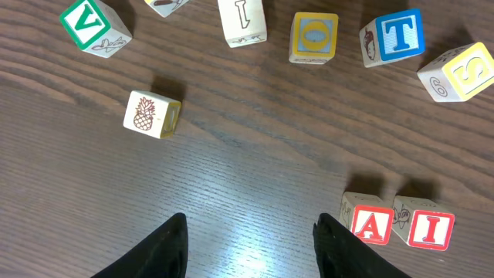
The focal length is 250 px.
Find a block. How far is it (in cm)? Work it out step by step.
Location: (95, 27)
Endpoints: (75, 42), (115, 13)
Apparent size = √((115 - 75)² + (42 - 13)²) = 49 px
Real size ≈ 3.8 cm
Depth = focal length × real size / apparent size = 250 × 3.8 / 49 = 19.4 cm
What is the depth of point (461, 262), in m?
0.220
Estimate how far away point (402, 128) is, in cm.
20.7
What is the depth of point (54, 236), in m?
0.242
